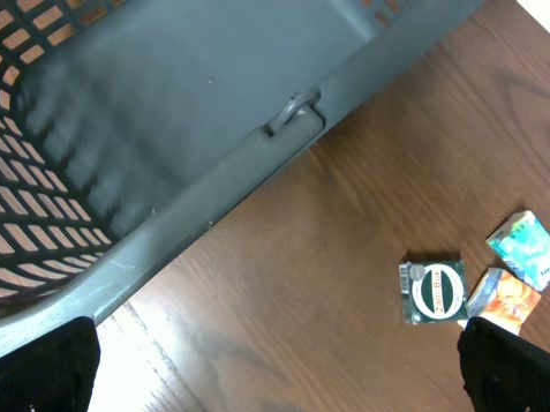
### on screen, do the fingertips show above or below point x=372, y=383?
above

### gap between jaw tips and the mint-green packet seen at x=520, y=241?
394 millimeters

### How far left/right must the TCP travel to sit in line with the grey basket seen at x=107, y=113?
left 179 millimeters

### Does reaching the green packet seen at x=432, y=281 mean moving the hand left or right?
right

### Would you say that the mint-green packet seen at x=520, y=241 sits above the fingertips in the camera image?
yes

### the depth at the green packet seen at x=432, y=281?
385 millimeters

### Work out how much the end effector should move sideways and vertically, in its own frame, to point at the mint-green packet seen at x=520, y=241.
right 258 millimeters, down 132 millimeters

